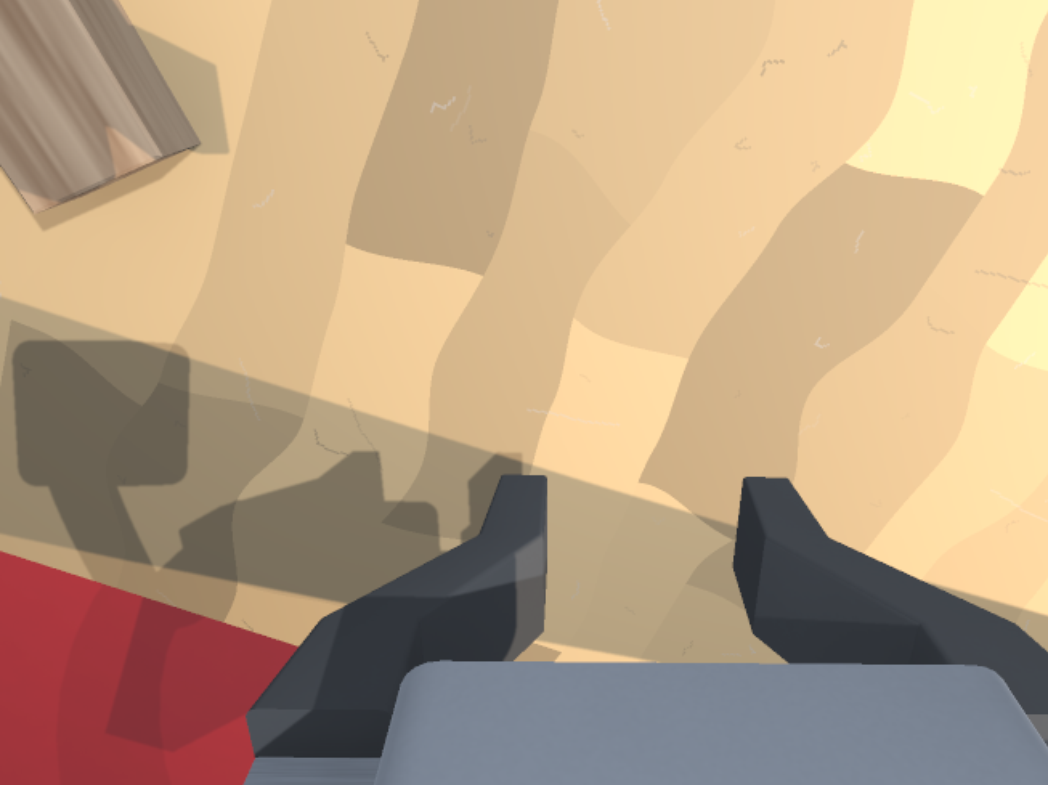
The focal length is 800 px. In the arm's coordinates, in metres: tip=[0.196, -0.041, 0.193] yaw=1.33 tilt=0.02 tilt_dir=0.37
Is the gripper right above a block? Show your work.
Block: pixel (79, 97)
Spot straight below the gripper: (608, 303)
Error right in the image ≈ -0.139 m
Error up in the image ≈ 0.064 m
Image right, in the arm's axes = (cos(yaw), sin(yaw)) = (cos(1.33), sin(1.33)) = (0.238, 0.971)
Image up, in the arm's axes = (-sin(yaw), cos(yaw)) = (-0.971, 0.238)
Move = error right × image right + error up × image up = -0.139 × (0.238, 0.971) + 0.064 × (-0.971, 0.238) = (-0.095, -0.120) m
New position = tip + move = (0.196, -0.041) + (-0.095, -0.120) = (0.101, -0.161) m
Length of the move = √((-0.095)² + (-0.120)²) = 0.153 m
Lined up (within 0.02 m)? 0.153 ≥ 0.02, so no
